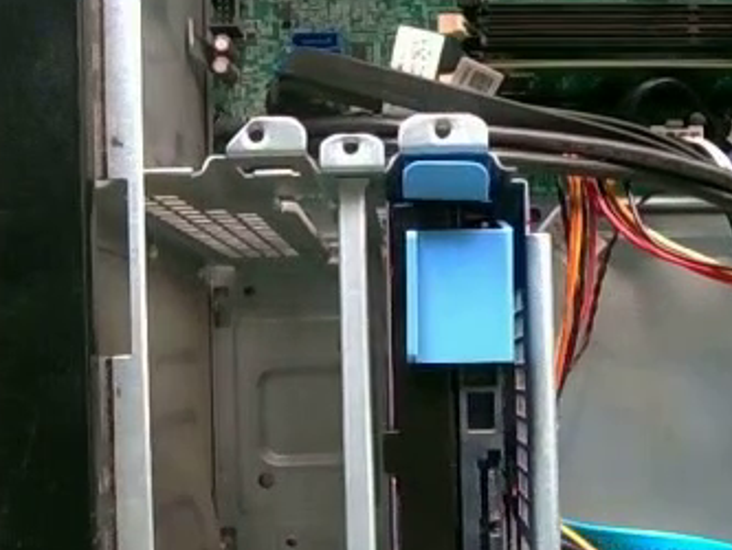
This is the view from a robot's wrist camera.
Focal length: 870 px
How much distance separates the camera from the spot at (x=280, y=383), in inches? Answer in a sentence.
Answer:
The estimated depth of the spot at (x=280, y=383) from the camera is 12.7 inches.
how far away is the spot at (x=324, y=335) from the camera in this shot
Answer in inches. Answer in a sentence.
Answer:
The z-distance from the camera to the spot at (x=324, y=335) is 12.7 inches.
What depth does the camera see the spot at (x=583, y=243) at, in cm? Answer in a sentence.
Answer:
In camera coordinates, the spot at (x=583, y=243) has a depth of 25.6 centimetres.
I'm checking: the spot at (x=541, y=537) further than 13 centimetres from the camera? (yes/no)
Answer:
yes
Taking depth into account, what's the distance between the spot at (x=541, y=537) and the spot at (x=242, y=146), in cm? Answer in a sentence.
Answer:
The segment joining the spot at (x=541, y=537) and the spot at (x=242, y=146) has a length of 9.8 centimetres.
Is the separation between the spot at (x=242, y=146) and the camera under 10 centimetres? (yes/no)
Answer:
no
